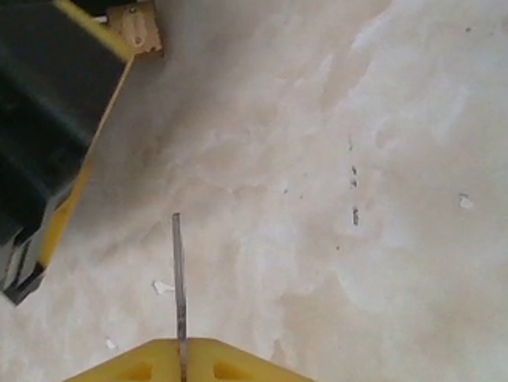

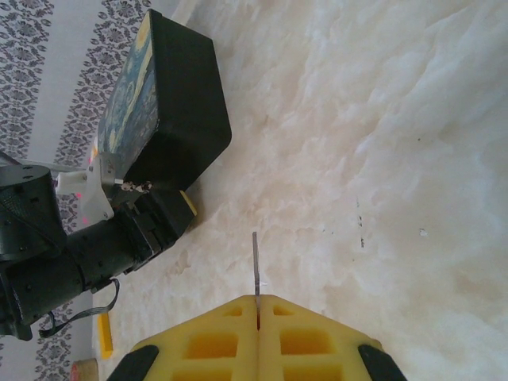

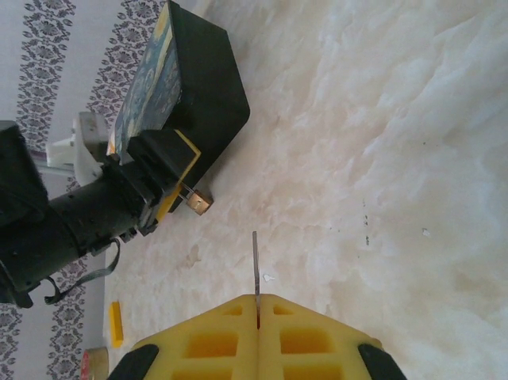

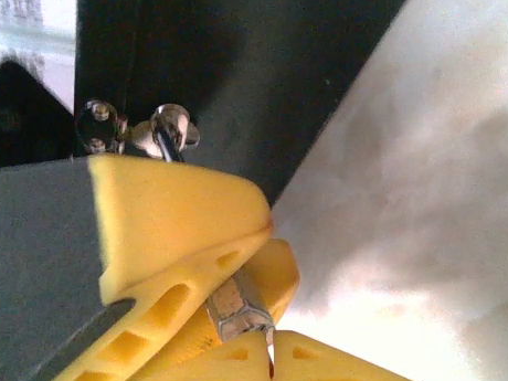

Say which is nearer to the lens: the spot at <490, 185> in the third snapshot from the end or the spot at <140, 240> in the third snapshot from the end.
The spot at <490, 185> in the third snapshot from the end is closer.

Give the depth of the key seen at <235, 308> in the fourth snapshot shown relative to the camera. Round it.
The camera is 9 cm from the key seen at <235, 308> in the fourth snapshot shown.

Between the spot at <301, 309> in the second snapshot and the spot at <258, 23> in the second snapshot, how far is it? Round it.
Around 33 cm, point to point.

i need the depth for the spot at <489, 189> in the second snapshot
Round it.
The depth is 15 cm.

